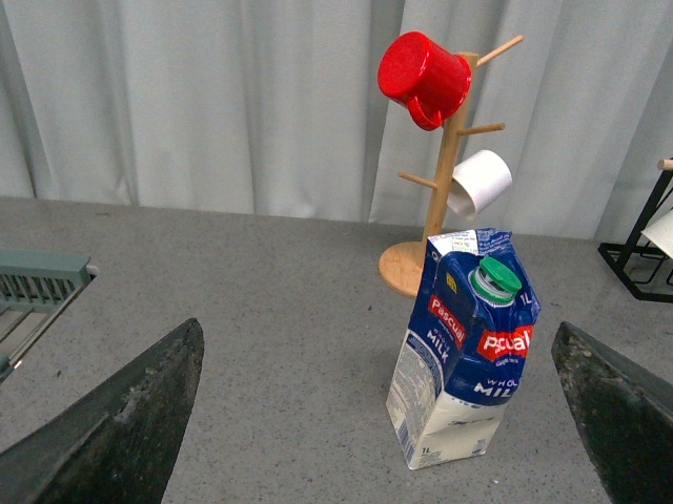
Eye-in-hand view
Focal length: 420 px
- To spot the milk near the beginning of an edge-to-edge sweep of the photo, should the sweep begin at the right or left edge? Answer in JSON.
- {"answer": "right"}
- In an image editor, if I drag the gripper horizontally until it overlaps the red cup, which direction, left or right, do I drag? Answer in JSON.
- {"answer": "right"}
- To look directly at the milk, should a person sharing the camera's viewpoint turn left or right? Answer in JSON.
- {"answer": "right"}
- If this image loads line by line from the top down, which of the milk or the red cup appears on screen first? Answer in JSON.
- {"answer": "the red cup"}
